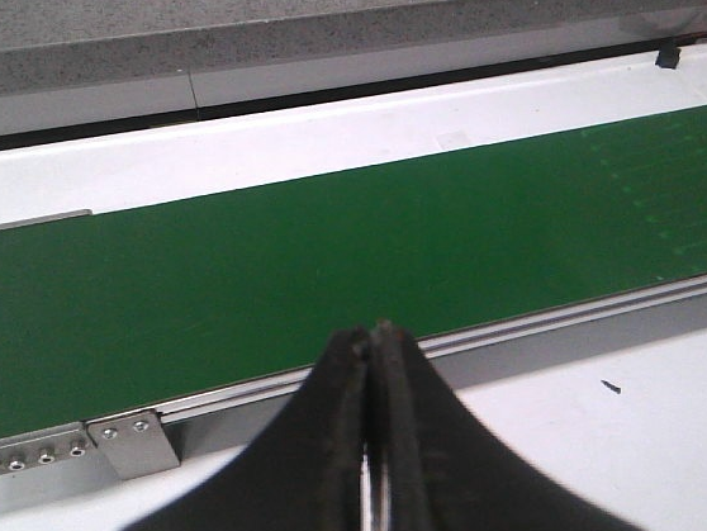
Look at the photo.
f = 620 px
* **measured depth of the green conveyor belt near 343,257 (inches):** 15.5
* **the spot at pixel 297,238 camera distance (inches):** 15.9
* **the spot at pixel 191,437 camera depth (inches):** 15.6
* **depth to the spot at pixel 398,52 (inches):** 23.1
